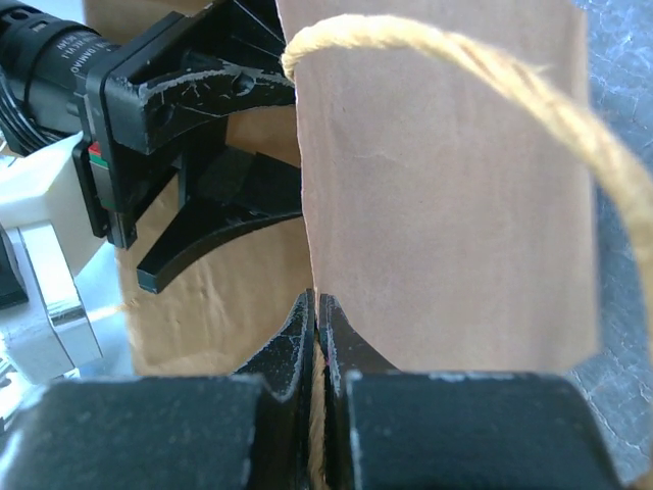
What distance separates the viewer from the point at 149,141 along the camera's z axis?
12.2 cm

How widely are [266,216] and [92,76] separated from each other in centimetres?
11.4

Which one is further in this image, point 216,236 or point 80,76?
point 216,236

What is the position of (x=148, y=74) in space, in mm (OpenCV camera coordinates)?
(-53, -52, 119)

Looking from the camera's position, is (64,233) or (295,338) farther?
(64,233)

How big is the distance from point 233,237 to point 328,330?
122 millimetres

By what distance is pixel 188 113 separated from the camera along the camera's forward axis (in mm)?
131

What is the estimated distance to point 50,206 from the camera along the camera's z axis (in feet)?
0.424

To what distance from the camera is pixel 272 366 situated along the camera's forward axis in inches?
3.15

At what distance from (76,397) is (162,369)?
10.35 inches

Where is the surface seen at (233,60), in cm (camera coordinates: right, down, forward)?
(-3.7, -7.4, 15.9)

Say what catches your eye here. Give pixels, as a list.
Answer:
- twine handle (490,70)

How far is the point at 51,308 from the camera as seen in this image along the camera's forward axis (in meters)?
0.113

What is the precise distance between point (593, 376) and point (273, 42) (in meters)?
0.385

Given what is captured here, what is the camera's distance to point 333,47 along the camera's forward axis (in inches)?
7.16

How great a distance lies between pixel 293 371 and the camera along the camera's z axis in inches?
3.06

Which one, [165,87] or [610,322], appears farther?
[610,322]

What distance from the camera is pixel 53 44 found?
6.14 inches
